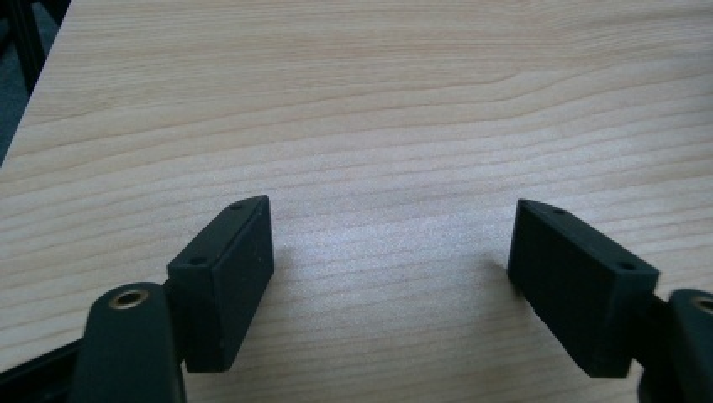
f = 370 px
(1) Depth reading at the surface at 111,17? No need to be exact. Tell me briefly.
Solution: Estimated at 16 cm.
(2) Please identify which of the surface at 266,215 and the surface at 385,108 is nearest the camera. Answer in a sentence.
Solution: The surface at 266,215 sits closer.
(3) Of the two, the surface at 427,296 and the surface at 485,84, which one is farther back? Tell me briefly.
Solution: Probably the surface at 485,84.
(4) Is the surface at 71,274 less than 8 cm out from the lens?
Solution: No
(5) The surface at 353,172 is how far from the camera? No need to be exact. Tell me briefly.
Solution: Around 13 cm.
